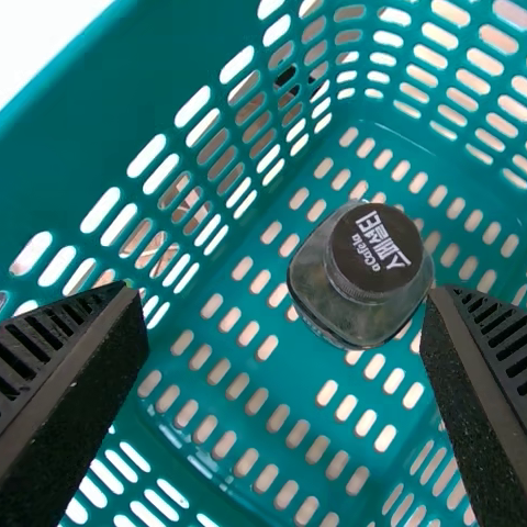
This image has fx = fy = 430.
Q: Planning a pinch grasp: is the black cap narrower than the 0.02 m finger gap? (Y/N)
A: N.
Q: How far is the black cap from where the picture was taken, in meters? Leave out the unit.
A: 0.172
